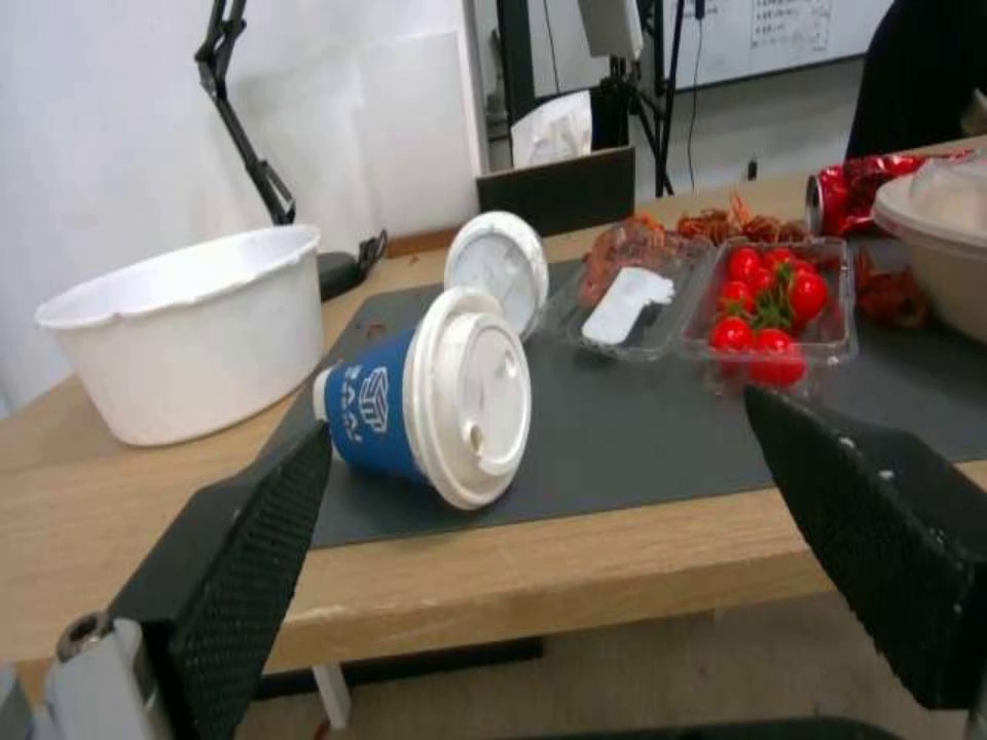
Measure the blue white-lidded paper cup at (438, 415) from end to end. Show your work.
Real span ≈ 11.2 cm
Endpoints: (360, 467), (526, 358)
Span in pixels = √((526 − 360)² + (467 − 358)²) = 199 px
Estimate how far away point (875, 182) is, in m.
0.496
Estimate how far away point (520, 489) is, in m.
0.293
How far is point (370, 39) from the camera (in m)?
0.767
